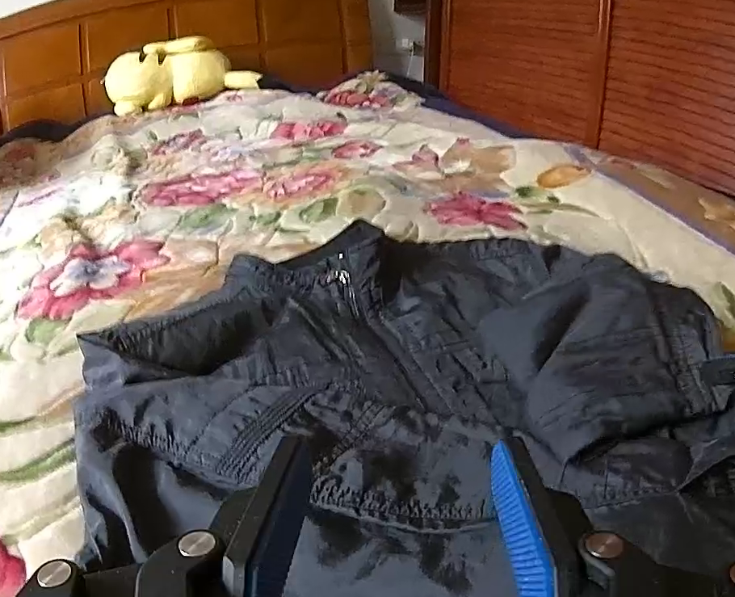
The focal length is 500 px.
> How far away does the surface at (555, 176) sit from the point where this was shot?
720 mm.
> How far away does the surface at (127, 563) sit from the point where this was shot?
215 mm.
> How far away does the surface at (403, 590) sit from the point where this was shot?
217 mm.
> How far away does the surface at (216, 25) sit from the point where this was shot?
1451 mm.
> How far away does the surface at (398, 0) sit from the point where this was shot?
1726 mm.
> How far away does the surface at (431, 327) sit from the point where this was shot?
419 mm.
